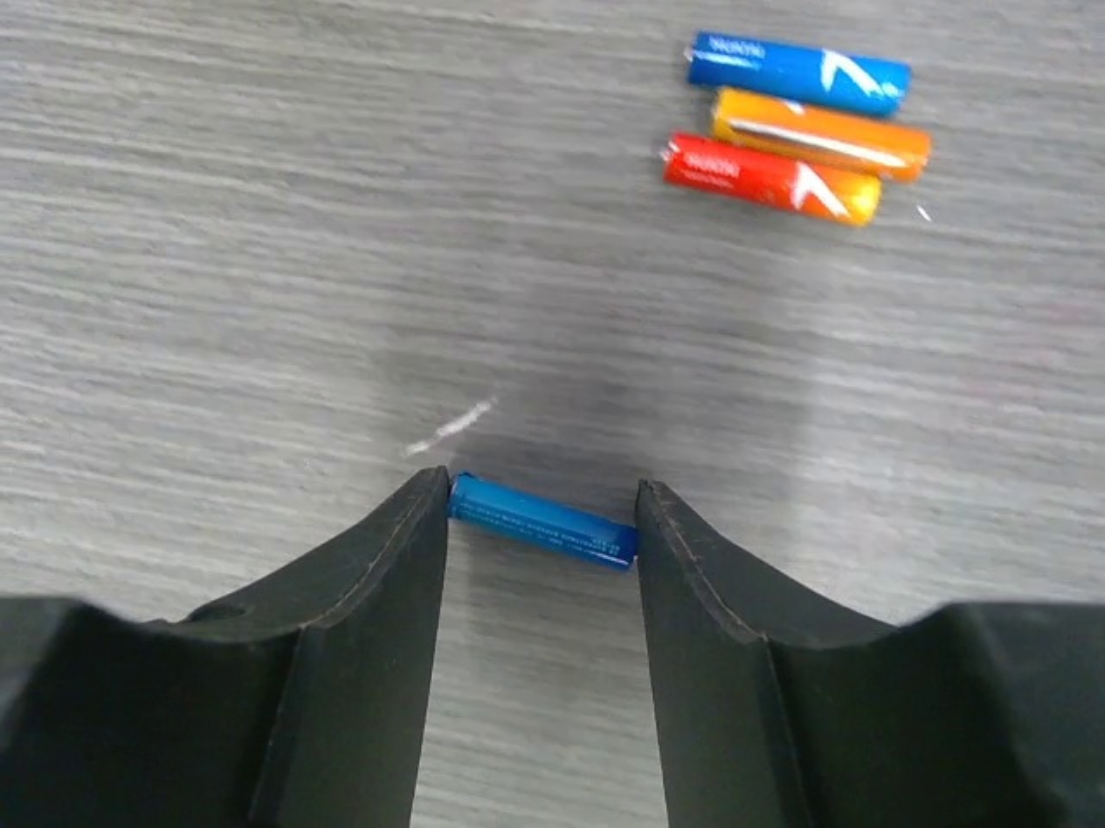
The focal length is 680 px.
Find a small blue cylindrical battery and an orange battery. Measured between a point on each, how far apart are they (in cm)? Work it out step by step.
Small blue cylindrical battery: pixel (815, 76), depth ≈ 13.3 cm
Orange battery: pixel (772, 125), depth ≈ 13.4 cm
Gap in the image plane ≈ 1.2 cm
Depth gap = 13.4 - 13.3 = 0.1 cm
Distance = √(gap in the image plane² + depth gap²) = √(1.2² + 0.1²) = 1.2 cm
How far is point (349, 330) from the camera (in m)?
0.155
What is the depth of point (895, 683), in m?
0.045
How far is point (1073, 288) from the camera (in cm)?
14.1
